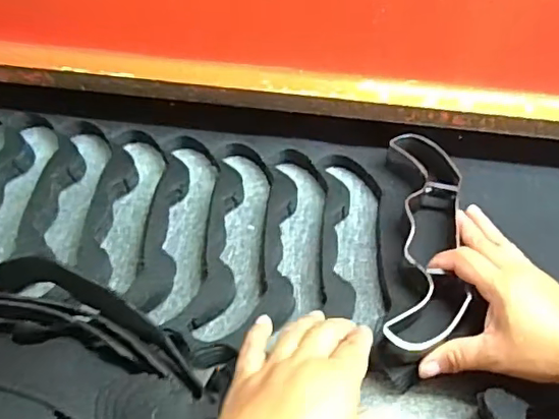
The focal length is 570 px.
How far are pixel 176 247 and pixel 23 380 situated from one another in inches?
7.23

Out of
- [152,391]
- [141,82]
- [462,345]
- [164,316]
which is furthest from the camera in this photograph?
[141,82]

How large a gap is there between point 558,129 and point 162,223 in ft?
1.22

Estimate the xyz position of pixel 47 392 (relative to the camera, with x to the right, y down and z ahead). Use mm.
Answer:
(-148, 117, 377)

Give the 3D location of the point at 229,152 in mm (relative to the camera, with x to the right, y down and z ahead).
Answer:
(-51, -59, 590)

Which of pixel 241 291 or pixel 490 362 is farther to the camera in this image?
pixel 241 291

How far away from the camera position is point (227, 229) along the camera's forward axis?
0.54 metres

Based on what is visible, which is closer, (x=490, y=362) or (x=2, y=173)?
(x=490, y=362)

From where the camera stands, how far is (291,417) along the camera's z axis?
30.7 cm

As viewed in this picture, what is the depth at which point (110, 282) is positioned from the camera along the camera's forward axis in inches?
20.03

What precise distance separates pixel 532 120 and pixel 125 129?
0.39m

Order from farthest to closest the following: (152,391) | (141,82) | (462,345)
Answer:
1. (141,82)
2. (462,345)
3. (152,391)

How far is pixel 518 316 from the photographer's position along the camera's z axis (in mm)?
396

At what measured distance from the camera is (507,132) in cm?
52.0

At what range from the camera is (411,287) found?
467 millimetres

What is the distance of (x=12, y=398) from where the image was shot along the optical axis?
368 millimetres

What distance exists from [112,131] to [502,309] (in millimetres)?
403

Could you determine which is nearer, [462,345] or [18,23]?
[462,345]

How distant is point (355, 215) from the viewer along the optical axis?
0.55m

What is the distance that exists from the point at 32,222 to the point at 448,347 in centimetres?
37.1

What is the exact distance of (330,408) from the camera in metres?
0.32

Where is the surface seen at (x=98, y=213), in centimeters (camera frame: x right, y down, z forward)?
(-16.3, 0.3, 52.7)

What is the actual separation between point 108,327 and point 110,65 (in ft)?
0.85
